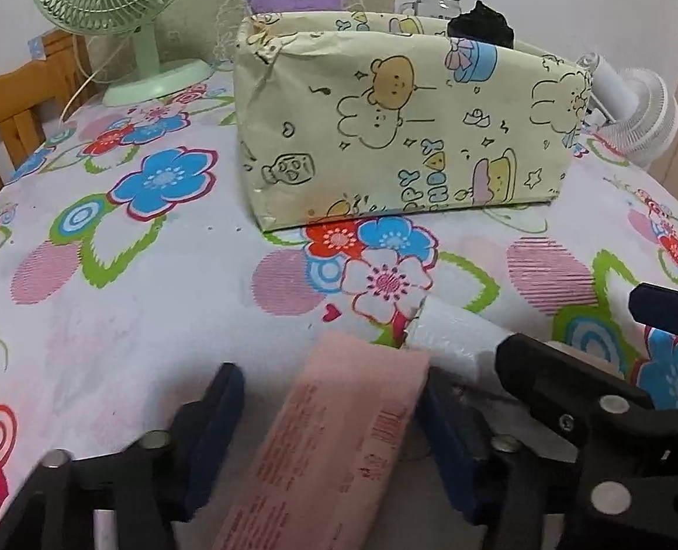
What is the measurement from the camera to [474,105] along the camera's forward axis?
15.0 cm

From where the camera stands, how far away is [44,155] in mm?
287

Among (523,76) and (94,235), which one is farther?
(94,235)

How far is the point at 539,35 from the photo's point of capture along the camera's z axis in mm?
590

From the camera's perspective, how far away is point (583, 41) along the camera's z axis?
600 mm

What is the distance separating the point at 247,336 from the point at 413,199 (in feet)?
0.361

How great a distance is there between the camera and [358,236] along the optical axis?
0.185 m

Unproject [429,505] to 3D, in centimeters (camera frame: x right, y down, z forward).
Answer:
(3.0, 7.3, 9.5)

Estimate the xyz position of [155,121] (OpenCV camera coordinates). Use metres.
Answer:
(-0.193, -0.164, 0.320)

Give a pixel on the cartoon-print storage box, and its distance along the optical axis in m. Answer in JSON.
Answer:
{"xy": [405, 126], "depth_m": 0.152}

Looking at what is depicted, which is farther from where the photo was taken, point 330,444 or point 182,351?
point 182,351

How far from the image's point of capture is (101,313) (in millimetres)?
143

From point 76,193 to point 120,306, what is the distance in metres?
0.149

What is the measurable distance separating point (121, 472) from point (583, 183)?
33.7 centimetres

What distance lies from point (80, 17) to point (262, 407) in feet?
1.507

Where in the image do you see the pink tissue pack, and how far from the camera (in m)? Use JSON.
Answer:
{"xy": [324, 483], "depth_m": 0.090}

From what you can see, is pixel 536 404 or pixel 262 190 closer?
pixel 536 404

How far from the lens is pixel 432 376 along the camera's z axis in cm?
11.0

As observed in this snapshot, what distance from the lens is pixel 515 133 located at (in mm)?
165

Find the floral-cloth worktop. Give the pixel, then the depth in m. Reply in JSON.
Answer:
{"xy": [119, 326], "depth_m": 0.140}
